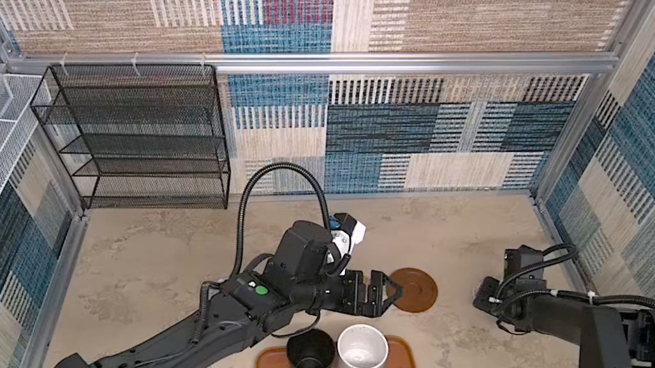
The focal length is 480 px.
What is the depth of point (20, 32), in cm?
91.3
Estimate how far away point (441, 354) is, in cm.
95.5
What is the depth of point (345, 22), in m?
0.920
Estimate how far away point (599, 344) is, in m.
0.521
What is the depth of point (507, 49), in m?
0.967
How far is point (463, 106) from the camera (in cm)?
107.5
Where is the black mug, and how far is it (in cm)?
(310, 351), 89.6 cm
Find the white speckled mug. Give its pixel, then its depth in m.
(363, 349), 0.928 m
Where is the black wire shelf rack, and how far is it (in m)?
(129, 136), 1.115 m
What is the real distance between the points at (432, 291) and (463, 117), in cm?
40.5
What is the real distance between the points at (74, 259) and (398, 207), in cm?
78.8
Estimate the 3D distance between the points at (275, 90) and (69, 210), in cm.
62.2
